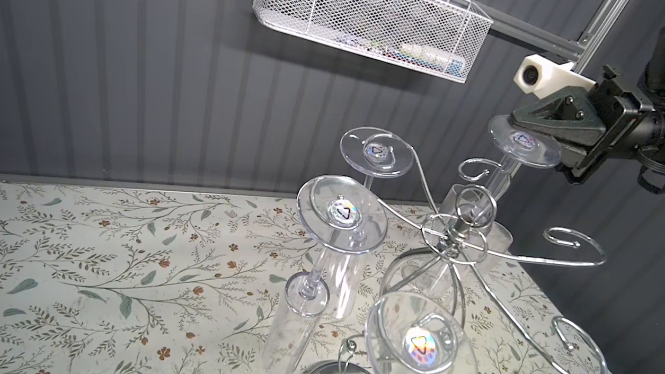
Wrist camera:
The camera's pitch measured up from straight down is 58 degrees.
